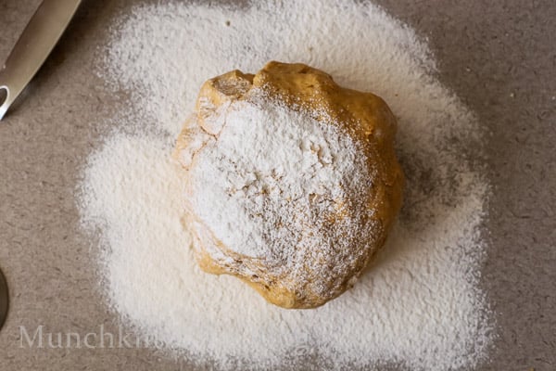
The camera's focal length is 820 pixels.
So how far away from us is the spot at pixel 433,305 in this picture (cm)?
Approximately 64.3 cm.

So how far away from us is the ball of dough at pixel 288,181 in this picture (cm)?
Approximately 56.9 cm.

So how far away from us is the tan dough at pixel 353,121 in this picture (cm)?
Approximately 57.6 cm.

